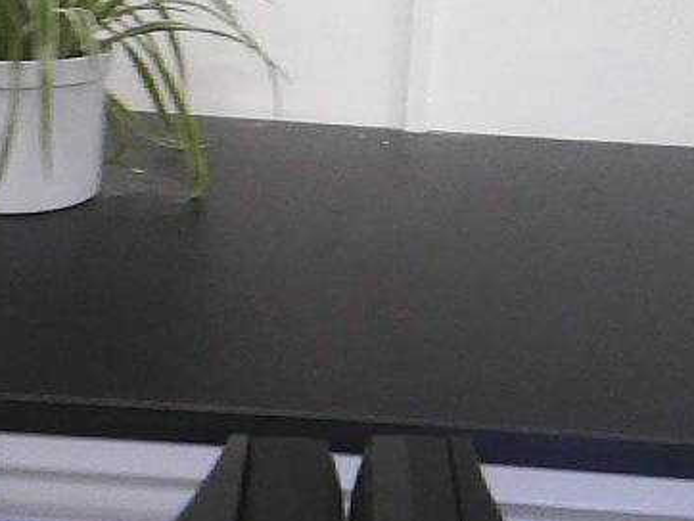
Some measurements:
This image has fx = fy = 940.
Depth of the spot at pixel (161, 173) from the viewer (centimeters)?
91.8
Depth of the spot at pixel (464, 506) from the viewer (centimeters)?
10.1
Depth of the spot at pixel (300, 430) from the viewer (centimeters)?
49.8
Depth of the spot at pixel (606, 309) from the viewer (centimeters)?
65.5
